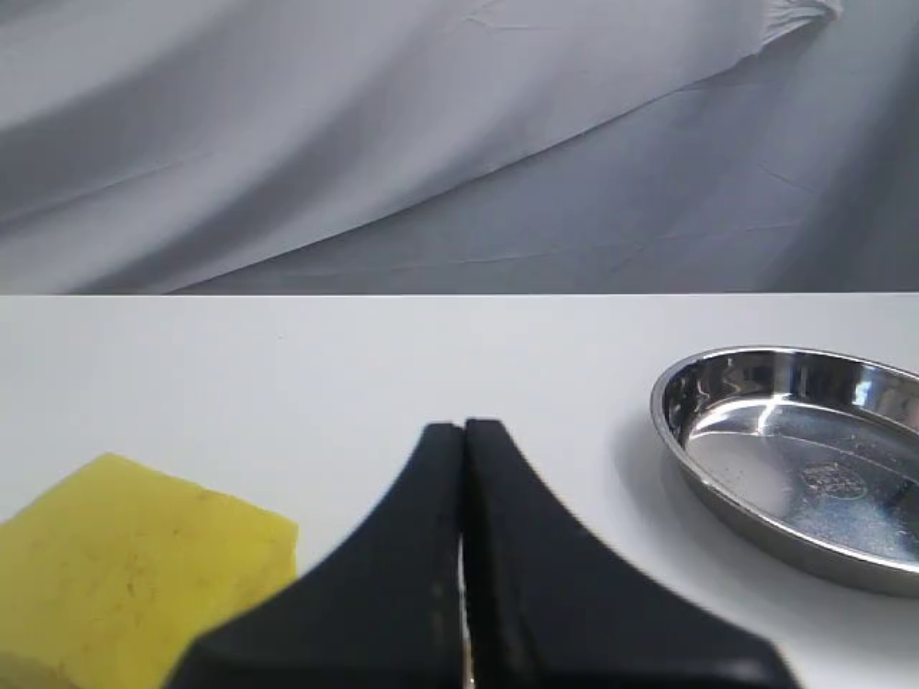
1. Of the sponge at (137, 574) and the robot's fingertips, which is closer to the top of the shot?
The robot's fingertips are nearer the top of the shot than the sponge at (137, 574).
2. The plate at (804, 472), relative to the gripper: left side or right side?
Hmm, right.
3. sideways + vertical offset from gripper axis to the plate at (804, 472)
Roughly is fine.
Shift 21 cm right and 17 cm down.
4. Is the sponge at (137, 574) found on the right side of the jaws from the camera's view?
no
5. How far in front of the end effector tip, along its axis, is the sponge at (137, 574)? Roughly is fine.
13 cm forward.
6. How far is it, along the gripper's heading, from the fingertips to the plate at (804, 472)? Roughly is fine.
27 cm or so.
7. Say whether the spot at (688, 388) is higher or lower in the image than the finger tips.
In the image, the spot at (688, 388) appears higher than the finger tips.
